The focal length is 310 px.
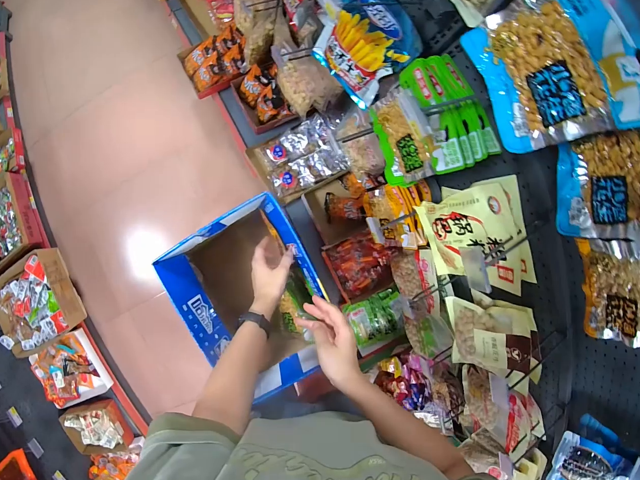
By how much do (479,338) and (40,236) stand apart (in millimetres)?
1436

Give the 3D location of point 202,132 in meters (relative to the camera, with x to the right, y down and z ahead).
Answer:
(-0.431, -0.422, 1.082)

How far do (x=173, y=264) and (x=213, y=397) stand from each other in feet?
0.846

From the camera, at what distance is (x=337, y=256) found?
1026 mm

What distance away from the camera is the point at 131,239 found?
118.3 centimetres

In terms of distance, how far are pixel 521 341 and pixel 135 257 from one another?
53.58 inches

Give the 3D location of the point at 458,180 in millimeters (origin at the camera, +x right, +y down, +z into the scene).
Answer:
(310, -136, 637)

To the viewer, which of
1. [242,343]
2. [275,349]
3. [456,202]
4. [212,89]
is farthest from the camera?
[212,89]

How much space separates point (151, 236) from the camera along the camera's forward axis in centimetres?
115.7

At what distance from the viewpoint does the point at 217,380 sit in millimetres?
365

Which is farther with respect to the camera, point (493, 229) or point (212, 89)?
point (212, 89)

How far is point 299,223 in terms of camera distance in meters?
1.069

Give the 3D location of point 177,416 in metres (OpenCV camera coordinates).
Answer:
(-0.153, 0.196, 0.280)

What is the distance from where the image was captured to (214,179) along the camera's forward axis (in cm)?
109.2

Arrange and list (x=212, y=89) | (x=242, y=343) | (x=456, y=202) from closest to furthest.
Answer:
(x=242, y=343), (x=456, y=202), (x=212, y=89)

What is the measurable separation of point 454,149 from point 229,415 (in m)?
0.451

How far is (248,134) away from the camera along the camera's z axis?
1.027 m

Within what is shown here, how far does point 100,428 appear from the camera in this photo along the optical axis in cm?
86.7

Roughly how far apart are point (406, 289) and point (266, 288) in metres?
0.486

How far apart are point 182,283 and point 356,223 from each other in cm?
65.2

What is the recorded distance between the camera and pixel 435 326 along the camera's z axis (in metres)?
0.826

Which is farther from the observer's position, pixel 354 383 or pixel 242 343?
pixel 242 343

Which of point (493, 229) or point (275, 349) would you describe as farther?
point (275, 349)
